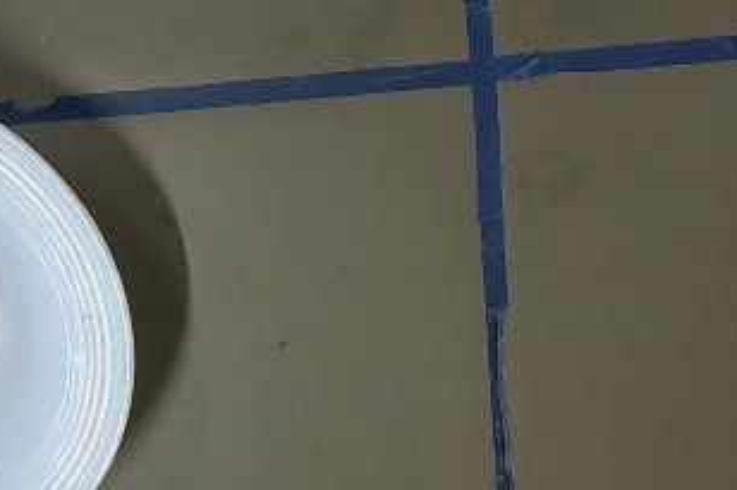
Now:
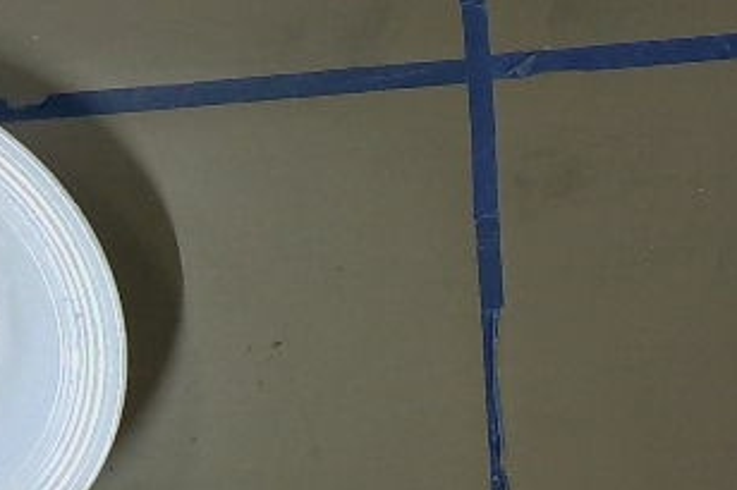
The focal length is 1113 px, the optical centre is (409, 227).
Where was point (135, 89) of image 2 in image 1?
[141, 92]
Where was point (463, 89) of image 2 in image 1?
[466, 91]
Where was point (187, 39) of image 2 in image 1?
[193, 42]
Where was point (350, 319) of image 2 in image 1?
[355, 319]
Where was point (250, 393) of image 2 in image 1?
[255, 393]
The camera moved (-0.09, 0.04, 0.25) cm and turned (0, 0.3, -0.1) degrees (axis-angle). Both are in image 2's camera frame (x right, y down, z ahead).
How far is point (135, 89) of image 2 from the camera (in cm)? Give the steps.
Same point in image 1: (141, 92)
Lens distortion: small
With the camera's turn undone = (141, 92) rotated by (0, -0.3, 0.1) degrees = (135, 91)
Parallax in y = 91 - 89 = 2 px, too small to triangulate
Depth by eye ≈ 45.1 cm
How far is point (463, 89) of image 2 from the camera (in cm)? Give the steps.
Same point in image 1: (466, 91)
Lens distortion: small
With the camera's turn undone = (466, 91) rotated by (0, -0.3, 0.1) degrees = (460, 91)
Parallax in x = 460 - 463 = -3 px, too small to triangulate
Depth by eye ≈ 45.1 cm
